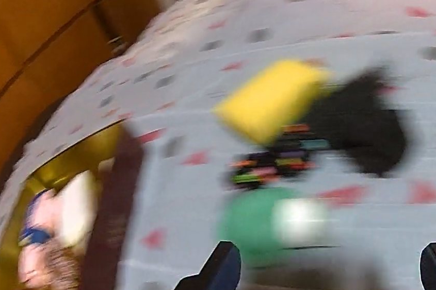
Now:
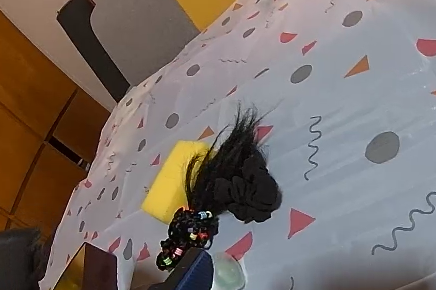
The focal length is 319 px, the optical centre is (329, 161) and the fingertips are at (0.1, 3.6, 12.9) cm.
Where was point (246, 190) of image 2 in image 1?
[391, 140]
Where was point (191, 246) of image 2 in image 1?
[275, 174]
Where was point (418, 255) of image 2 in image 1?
out of view
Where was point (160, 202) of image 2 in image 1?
[251, 111]
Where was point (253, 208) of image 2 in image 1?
[386, 161]
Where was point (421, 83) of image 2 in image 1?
out of view
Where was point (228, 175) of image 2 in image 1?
[367, 117]
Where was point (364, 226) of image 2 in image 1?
out of view
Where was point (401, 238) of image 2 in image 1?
out of view
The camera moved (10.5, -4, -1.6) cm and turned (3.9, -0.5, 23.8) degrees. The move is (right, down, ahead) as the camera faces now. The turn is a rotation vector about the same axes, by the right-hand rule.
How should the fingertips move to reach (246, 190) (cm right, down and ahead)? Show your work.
Match in image 1: (391, 140)
Lens distortion: small
With the camera's turn undone = (391, 140) rotated by (-3.9, 0.5, -23.8) degrees = (384, 137)
Disparity in x = 384 - 246 = 138 px
Pixels from centre = 384 - 329 = 55 px
Depth = (focal length * move right - pixels from centre * move ahead) / disparity = (319 * 10.5 - 55 * (-1.6)) / 138 = (3349.5 - (-88)) / 138 = 3437.5 / 138 = 24.9 cm
Right of the camera ~ -6.7 cm
Down from the camera ~ 2.3 cm
Offset = (right, down, depth) - fingertips = (-6.7, 2.3, 24.9) - (0.1, 3.6, 12.9) = (-6.8, -1.3, 12.0) cm
Is that point where the fingertips would close? no
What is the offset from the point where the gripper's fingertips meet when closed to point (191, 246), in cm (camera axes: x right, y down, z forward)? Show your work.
Match in image 1: (275, 174)
Lens distortion: too large to triangulate
Estimated depth ~ 27.6 cm
Right of the camera ~ -13.2 cm
Down from the camera ~ 8.1 cm
Offset = (right, down, depth) - fingertips = (-13.2, 8.1, 27.6) - (0.1, 3.6, 12.9) = (-13.3, 4.5, 14.7) cm
Is that point where the fingertips would close? no
